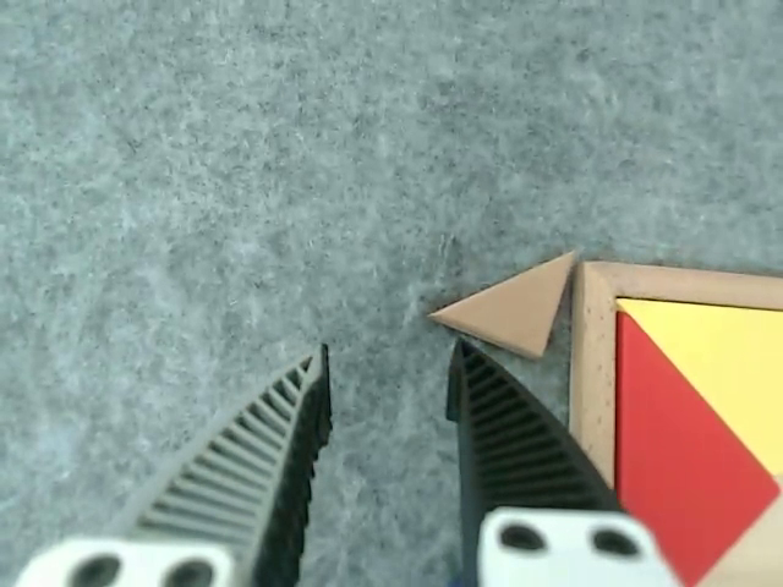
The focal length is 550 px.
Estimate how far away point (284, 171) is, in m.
0.159
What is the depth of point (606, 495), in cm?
8.2
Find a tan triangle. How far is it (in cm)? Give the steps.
Pixel: (514, 310)
Endpoints: (502, 282), (536, 358)
Span in pixels = √((536 - 502)² + (358 - 282)²) = 83 px
Actual span ≈ 2.3 cm
Depth = focal length × actual span / span in pixels = 550 × 2.3 / 83 = 15.2 cm
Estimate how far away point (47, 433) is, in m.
0.141
